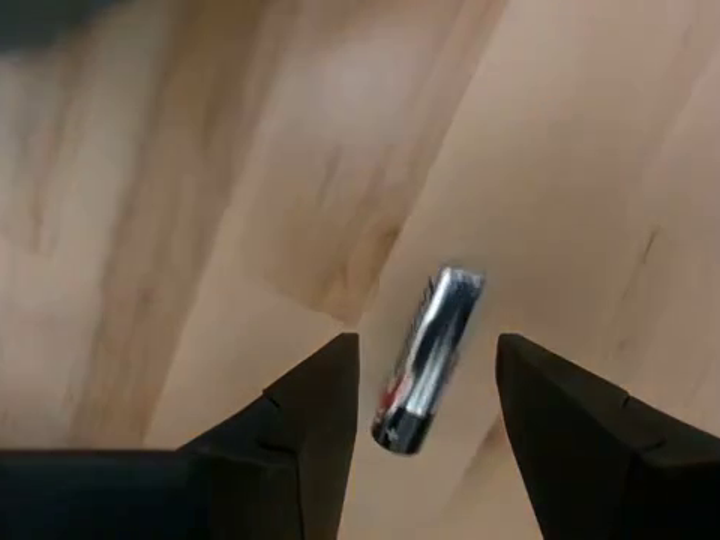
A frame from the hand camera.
### Of the point at (219, 453) and the point at (180, 45), which is a longer way from the camera?
The point at (180, 45)

### distance from camera to the point at (218, 405)?
About 13.9 cm

### Is the point at (291, 386) nearer the camera than the point at (374, 363), or is it the reverse?
The point at (291, 386)

### Distance of the point at (377, 156) from the lens?
About 11.3 cm

### Please determine how far apart the point at (218, 405) and the point at (404, 72) are.
About 10.1 cm

### Between the point at (374, 363) and the point at (219, 453), what's the distance?
About 7.2 cm

### What's the depth to the point at (404, 72)?
About 10.8 cm

